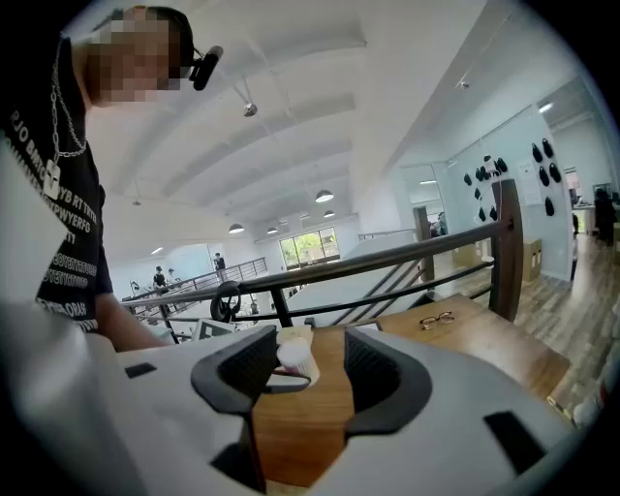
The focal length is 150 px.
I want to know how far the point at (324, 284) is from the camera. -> Around 210.8 cm
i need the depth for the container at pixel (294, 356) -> Around 19.8 cm
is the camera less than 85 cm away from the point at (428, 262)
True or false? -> False
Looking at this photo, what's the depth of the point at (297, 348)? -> Around 21.5 cm
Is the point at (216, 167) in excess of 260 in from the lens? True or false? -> False
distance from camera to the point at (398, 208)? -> Around 274.1 cm
